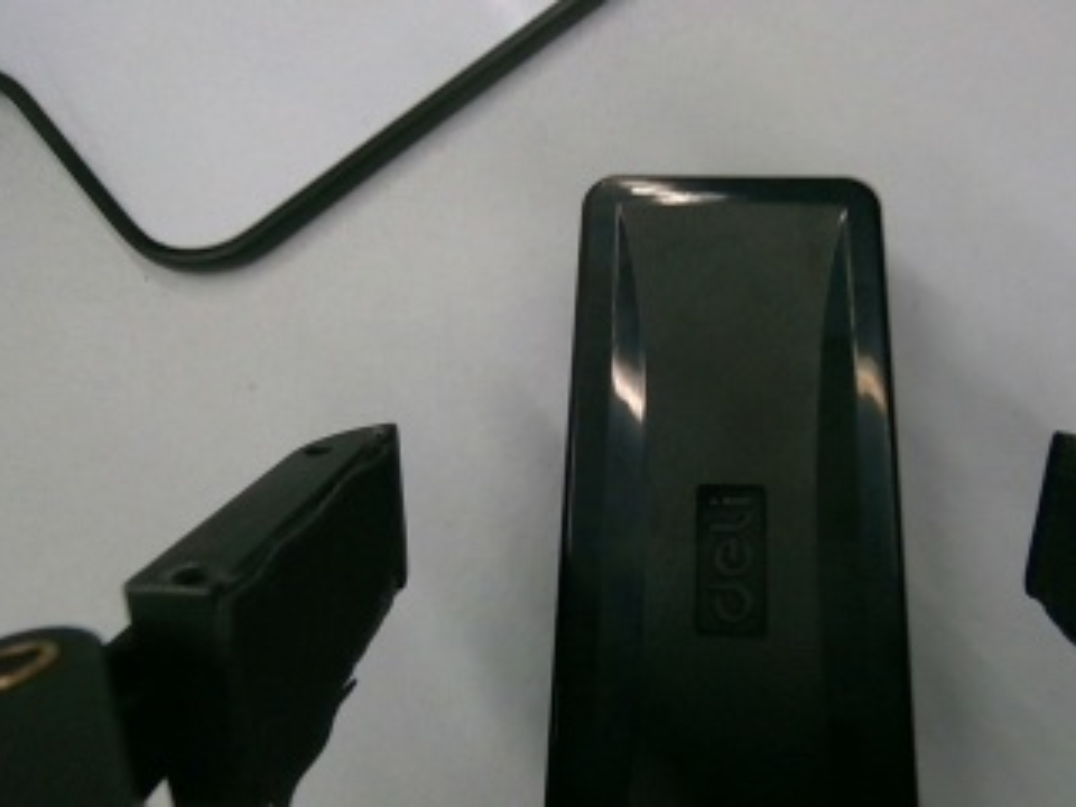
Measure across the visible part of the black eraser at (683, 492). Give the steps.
Actual size ≈ 4.6 cm
Endpoints: (566, 492), (896, 492)
Apparent size = 896 - 566 = 330 px
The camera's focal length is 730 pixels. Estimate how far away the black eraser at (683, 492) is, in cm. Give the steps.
Depth = focal length · actual size / apparent size = 730 · 4.6 / 330 = 10.2 cm
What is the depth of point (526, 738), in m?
0.122
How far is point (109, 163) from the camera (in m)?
0.152
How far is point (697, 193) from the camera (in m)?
0.115
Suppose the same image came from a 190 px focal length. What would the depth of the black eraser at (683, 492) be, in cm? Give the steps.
Depth = focal length · actual size / apparent size = 190 · 4.6 / 330 = 2.6 cm
